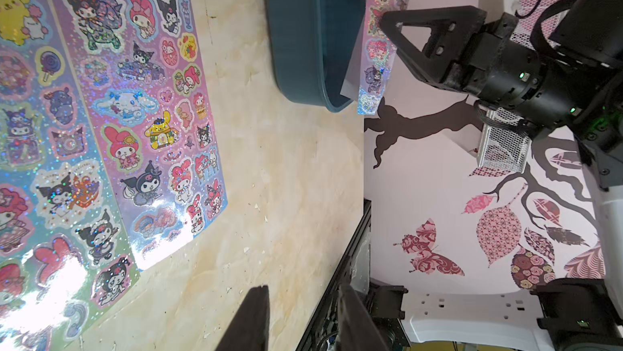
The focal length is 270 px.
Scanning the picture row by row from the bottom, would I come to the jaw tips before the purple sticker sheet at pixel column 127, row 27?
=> Yes.
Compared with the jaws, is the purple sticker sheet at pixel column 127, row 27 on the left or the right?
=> For the purple sticker sheet at pixel column 127, row 27, it's left.
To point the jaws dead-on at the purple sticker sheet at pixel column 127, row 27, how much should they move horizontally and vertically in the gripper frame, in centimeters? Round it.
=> The sideways and vertical offset from the gripper's axis to the purple sticker sheet at pixel column 127, row 27 is 10 cm to the left and 8 cm up.
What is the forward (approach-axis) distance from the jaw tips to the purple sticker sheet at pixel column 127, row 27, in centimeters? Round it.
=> 11 cm from the fingertips.
